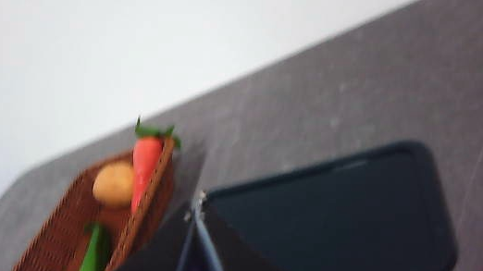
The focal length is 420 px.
Input: which one's farther from the fingertips, the tray at (336, 216) or the carrot?
Output: the carrot
Input: In this frame, does nudging the pepper right put more distance between it and the gripper?
Output: no
Input: To drag the pepper across to the carrot, does it go up or down in the image?
Output: up
